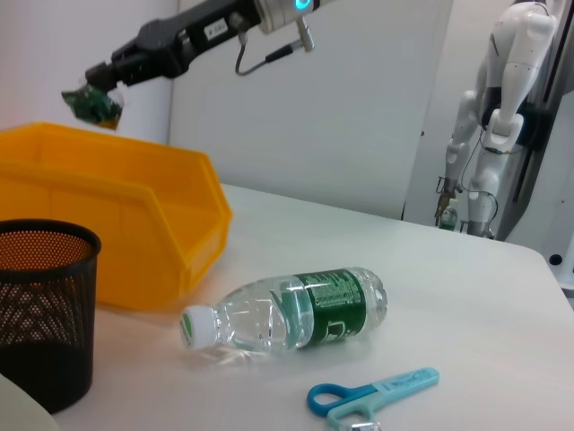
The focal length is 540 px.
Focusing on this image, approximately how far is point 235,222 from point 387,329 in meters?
0.28

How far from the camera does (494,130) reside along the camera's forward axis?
1.78 metres

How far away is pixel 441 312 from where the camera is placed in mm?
562

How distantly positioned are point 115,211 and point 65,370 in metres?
0.14

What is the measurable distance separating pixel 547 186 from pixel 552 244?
0.22 m

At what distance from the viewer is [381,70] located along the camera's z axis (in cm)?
80.5

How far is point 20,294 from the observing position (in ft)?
1.02

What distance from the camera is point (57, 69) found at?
1.941 feet

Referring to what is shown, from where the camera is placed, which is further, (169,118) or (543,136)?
(543,136)

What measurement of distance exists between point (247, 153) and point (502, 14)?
1.41 m

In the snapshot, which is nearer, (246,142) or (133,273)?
(133,273)

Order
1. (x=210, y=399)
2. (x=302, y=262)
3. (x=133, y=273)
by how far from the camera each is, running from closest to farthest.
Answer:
(x=210, y=399)
(x=133, y=273)
(x=302, y=262)

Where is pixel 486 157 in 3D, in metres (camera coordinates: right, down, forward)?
(0.671, -0.197, 1.796)

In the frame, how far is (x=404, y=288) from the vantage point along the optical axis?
1.980 ft

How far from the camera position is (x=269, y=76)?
848 millimetres

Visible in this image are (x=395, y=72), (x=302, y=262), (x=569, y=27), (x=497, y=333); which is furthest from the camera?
(x=569, y=27)

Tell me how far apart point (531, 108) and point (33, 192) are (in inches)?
71.52

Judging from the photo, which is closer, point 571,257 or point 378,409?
point 378,409

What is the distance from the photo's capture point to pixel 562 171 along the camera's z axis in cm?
190.1

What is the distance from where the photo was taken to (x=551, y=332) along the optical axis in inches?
21.86

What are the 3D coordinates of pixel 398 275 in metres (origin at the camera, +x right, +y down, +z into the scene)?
(0.137, 0.067, 0.635)

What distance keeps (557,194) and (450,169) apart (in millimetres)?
498

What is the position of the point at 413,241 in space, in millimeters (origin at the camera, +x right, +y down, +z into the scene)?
(181, 32, 751)
